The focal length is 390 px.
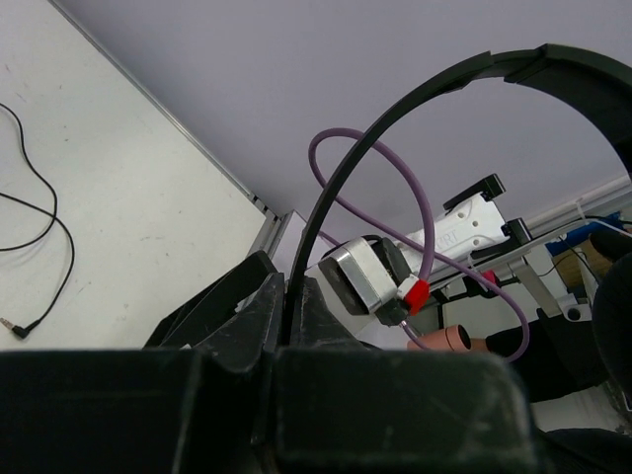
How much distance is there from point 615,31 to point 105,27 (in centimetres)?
79.8

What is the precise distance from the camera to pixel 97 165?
0.522 m

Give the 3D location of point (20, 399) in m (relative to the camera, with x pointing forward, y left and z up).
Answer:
(0.032, 0.024, -0.013)

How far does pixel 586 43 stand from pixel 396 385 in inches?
28.56

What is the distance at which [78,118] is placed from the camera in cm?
53.3

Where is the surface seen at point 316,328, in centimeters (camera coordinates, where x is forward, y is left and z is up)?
(9.2, -0.2, -2.1)

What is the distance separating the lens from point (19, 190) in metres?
0.429

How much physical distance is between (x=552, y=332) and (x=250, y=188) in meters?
1.438

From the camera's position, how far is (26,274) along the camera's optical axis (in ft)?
1.305

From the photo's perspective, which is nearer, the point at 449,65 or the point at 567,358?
the point at 449,65

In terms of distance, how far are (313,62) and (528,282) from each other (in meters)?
0.615

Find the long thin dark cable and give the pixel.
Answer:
(72, 259)

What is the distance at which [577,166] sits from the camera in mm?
674

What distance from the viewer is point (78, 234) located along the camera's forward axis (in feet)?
1.505

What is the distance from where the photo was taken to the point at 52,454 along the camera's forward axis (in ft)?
0.095

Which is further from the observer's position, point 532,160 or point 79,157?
point 532,160

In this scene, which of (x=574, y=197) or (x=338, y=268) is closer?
(x=338, y=268)

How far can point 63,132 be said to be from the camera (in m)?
0.505
